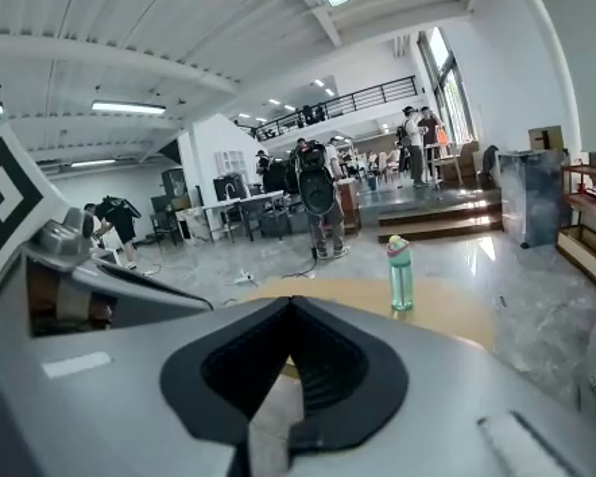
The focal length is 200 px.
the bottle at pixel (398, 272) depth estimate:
639 mm
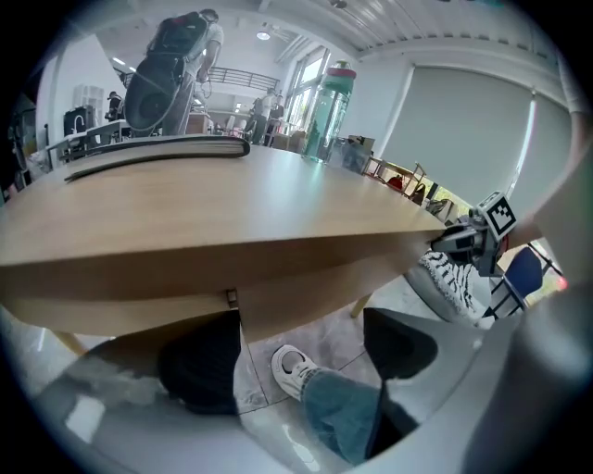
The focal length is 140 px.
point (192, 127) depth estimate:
1254 mm
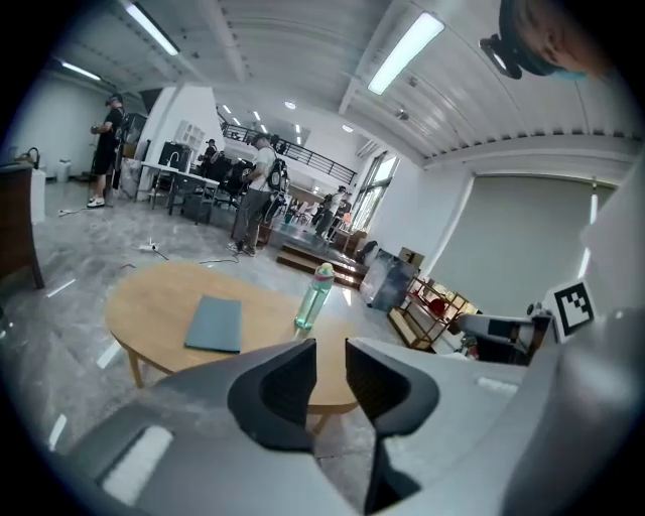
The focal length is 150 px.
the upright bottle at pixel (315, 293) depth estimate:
510 mm
